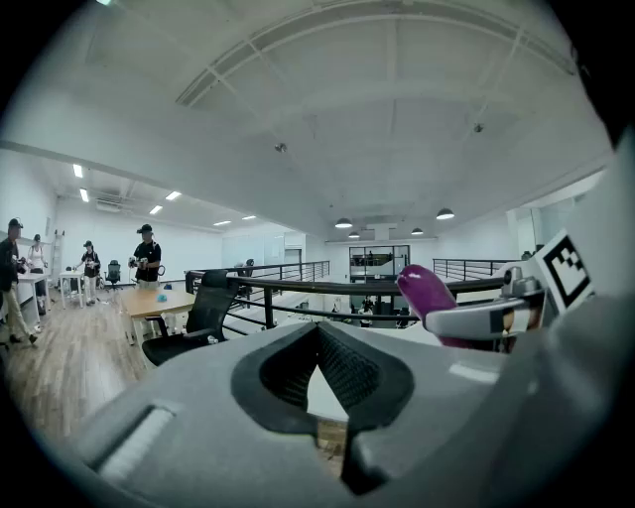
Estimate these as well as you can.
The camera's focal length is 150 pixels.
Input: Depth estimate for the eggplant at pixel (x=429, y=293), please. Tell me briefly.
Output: Approximately 0.15 m.
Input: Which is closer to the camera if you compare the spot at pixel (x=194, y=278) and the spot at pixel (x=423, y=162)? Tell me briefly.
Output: Looks like the spot at pixel (x=194, y=278).
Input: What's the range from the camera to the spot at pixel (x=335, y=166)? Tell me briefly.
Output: The depth is 1.98 m.
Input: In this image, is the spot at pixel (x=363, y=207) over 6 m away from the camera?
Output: no
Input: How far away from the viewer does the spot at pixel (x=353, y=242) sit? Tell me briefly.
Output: The spot at pixel (x=353, y=242) sits about 4.14 m away.
